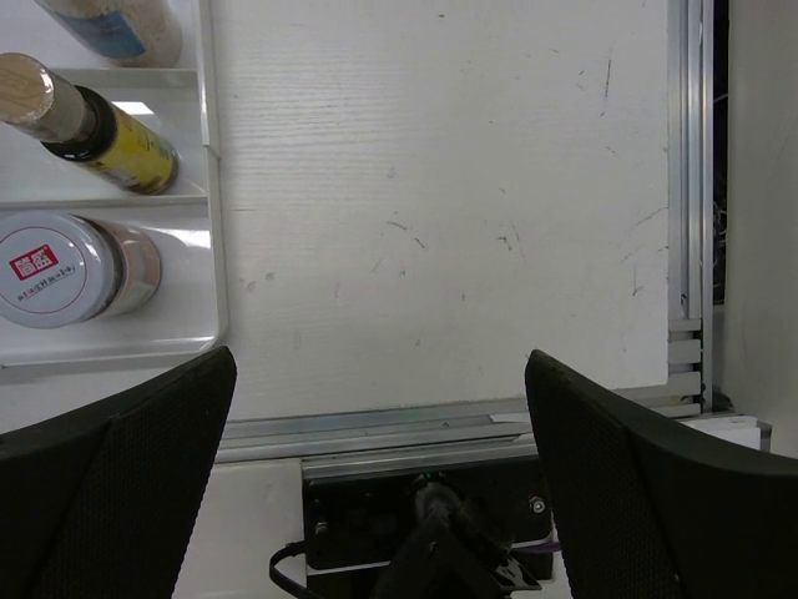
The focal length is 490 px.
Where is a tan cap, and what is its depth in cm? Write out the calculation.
Pixel: (43, 105)
Opposite edges: (21, 129), (50, 71)
Span in pixels = sqrt((50 - 21)^2 + (129 - 71)^2) = 65 px
Real span: about 2.6 cm
Distance = focal length * real span / span in pixels = 490 * 2.6 / 65 = 19.6 cm
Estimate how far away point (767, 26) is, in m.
0.419
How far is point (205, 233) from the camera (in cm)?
34.6
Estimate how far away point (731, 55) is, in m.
0.450
